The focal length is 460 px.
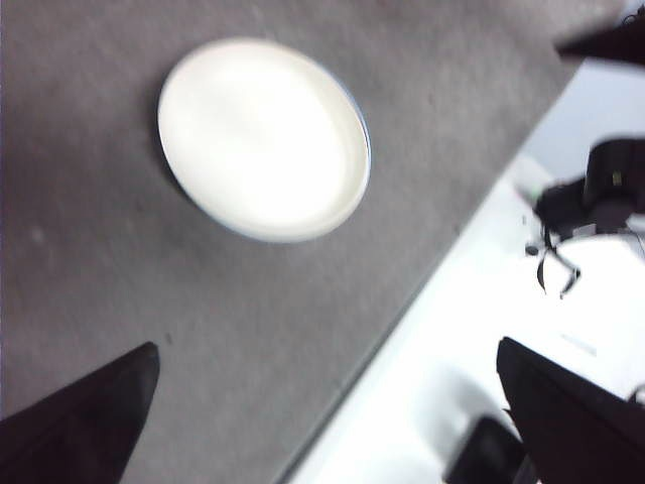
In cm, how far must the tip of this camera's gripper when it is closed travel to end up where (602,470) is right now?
6.4

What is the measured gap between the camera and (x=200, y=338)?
0.400 meters

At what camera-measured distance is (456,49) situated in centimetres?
58.4

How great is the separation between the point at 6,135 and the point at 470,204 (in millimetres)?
463

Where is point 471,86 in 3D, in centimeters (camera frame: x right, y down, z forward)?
(17.7, -19.7, 57.8)

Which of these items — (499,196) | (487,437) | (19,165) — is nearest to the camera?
(19,165)

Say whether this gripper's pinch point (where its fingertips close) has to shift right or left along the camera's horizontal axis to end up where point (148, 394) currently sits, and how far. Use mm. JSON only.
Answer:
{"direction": "left", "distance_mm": 47}

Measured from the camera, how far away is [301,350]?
428mm

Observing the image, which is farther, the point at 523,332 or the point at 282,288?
the point at 523,332

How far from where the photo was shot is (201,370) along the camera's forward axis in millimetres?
394

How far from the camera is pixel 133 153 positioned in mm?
418

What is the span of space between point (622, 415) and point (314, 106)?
1.454 feet

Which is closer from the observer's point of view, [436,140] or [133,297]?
[133,297]

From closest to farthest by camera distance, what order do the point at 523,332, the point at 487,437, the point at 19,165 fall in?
1. the point at 19,165
2. the point at 487,437
3. the point at 523,332

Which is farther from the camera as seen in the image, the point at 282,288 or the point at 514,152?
the point at 514,152

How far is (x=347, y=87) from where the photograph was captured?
51.9cm

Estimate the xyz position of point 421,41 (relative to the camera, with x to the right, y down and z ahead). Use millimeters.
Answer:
(113, -248, 568)

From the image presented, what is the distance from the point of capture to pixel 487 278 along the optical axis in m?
0.513

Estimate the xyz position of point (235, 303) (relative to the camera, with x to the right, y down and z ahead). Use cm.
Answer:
(-8.6, 5.5, 41.7)

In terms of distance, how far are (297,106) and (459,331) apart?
0.292m

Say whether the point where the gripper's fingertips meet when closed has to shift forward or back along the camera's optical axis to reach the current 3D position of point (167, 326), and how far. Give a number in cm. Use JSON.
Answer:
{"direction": "forward", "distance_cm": 27.0}

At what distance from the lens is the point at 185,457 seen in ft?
1.234

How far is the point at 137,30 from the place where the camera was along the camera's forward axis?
450 mm

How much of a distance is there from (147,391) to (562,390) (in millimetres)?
95

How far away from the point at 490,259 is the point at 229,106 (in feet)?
1.074

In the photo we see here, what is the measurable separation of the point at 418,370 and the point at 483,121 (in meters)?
0.317

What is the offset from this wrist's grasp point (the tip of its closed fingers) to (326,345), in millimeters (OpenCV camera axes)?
(-5, 69, 315)
